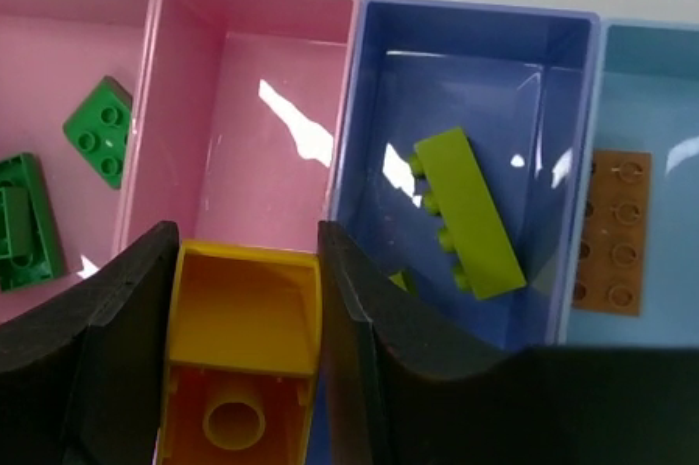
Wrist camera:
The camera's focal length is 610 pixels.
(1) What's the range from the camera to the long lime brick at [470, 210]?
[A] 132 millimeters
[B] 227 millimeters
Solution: [B] 227 millimeters
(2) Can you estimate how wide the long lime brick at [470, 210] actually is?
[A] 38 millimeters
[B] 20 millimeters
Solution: [B] 20 millimeters
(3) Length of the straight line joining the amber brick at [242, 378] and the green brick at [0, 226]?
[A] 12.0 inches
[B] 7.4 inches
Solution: [B] 7.4 inches
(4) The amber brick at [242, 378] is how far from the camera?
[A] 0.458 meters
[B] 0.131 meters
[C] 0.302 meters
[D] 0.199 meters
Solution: [B] 0.131 meters
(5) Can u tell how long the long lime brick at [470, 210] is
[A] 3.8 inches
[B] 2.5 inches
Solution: [B] 2.5 inches
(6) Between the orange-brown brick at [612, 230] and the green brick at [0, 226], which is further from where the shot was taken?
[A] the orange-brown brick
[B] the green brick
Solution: [B] the green brick
